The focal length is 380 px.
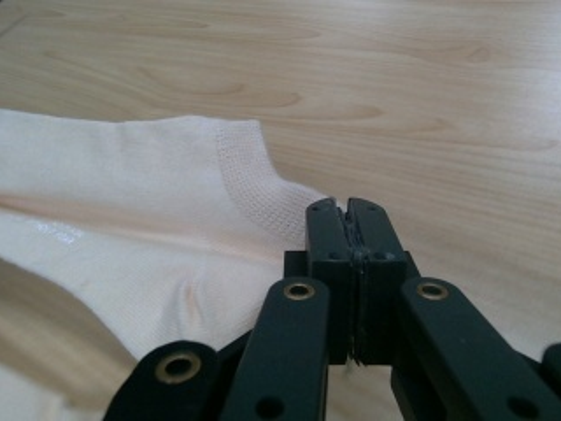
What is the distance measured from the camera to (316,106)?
218 mm

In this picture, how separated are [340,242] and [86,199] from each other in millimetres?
111

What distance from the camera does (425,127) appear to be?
18.8cm

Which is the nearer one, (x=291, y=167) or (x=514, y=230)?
(x=514, y=230)

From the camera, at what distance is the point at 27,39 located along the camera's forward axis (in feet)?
1.223

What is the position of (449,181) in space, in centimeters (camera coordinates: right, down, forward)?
(7.7, -1.3, 16.6)

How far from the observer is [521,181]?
15.7cm

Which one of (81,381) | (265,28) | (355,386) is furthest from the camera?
(265,28)

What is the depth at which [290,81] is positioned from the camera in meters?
0.237

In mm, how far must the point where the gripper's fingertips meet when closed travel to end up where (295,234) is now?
17

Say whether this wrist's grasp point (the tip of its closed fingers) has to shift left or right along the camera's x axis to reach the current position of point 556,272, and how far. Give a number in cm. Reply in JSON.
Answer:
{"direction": "right", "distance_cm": 8.4}

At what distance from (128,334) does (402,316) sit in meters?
0.095

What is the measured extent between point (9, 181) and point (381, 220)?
15.8 centimetres

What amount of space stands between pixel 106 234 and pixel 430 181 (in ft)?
0.450

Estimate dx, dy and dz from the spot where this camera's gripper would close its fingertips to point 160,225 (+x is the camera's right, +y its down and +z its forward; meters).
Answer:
(-0.061, -0.001, 0.031)

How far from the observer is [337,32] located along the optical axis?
255mm

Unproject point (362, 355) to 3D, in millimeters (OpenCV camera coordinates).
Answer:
(18, 31, 80)

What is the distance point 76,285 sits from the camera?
0.133 m

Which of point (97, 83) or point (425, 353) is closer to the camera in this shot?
point (425, 353)

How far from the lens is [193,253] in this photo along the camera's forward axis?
0.138m

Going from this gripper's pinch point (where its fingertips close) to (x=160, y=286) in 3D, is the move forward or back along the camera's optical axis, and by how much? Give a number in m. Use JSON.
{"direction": "forward", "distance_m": 0.020}

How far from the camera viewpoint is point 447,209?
0.159 m

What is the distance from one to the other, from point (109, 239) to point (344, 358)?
103 millimetres

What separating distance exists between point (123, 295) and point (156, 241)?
23 millimetres

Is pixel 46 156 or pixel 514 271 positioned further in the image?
pixel 46 156

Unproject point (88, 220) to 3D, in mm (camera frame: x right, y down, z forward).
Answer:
(-74, 4, 154)

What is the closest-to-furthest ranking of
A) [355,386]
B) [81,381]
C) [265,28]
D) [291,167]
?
[355,386] < [81,381] < [291,167] < [265,28]
